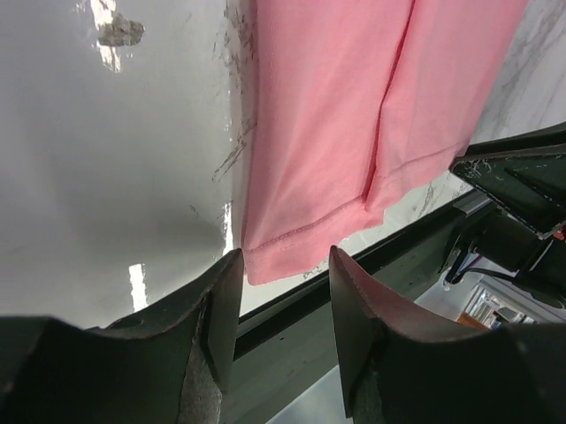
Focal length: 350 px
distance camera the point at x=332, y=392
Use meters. 0.389 m
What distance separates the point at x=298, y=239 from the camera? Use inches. 6.9 in
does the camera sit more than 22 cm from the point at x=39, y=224 no
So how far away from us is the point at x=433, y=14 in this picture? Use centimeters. 16.2 cm
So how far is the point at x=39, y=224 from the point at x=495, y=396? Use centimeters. 11.0 cm
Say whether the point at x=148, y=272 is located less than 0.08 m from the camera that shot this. no
